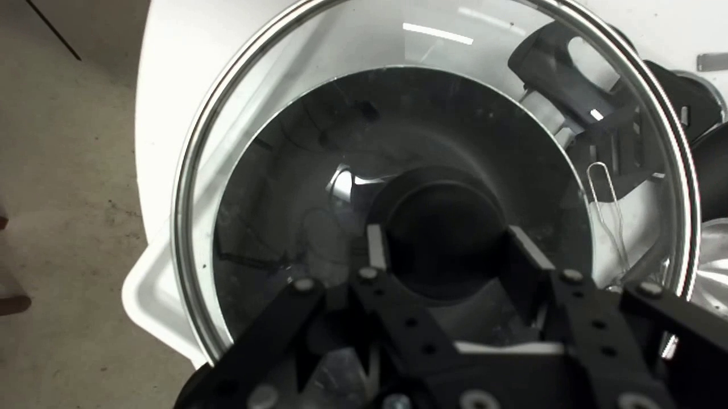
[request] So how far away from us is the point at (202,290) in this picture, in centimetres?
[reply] ~21.6 cm
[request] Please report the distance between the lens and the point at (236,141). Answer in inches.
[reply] ~13.8 in
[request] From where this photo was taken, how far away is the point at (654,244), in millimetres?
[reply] ~359 mm
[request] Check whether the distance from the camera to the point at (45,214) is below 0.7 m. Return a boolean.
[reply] false
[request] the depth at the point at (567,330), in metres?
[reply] ~0.099 m
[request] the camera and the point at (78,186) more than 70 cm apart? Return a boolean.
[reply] true
